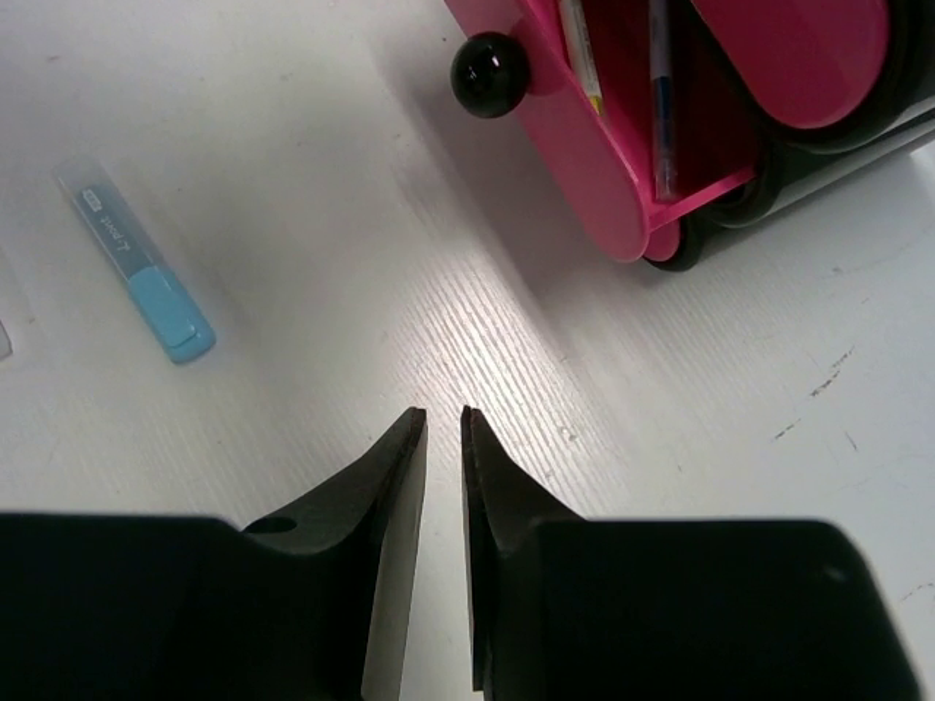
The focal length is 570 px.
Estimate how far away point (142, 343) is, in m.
0.280
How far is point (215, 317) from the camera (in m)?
0.286
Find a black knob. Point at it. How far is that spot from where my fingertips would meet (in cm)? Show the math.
Where the fingertips would meet: at (443, 422), depth ≈ 14.9 cm
Black knob: at (491, 64), depth ≈ 21.1 cm
Forward = object depth - fingertip depth = 21.1 - 14.9 = 6.2 cm
Right of the fingertips ≈ 1.5 cm
Down from the fingertips ≈ -12.6 cm
Distance = √(forward² + right² + down²) = √(6.2² + 1.5² + (-12.6)²) = 14.1 cm
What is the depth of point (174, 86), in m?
0.307
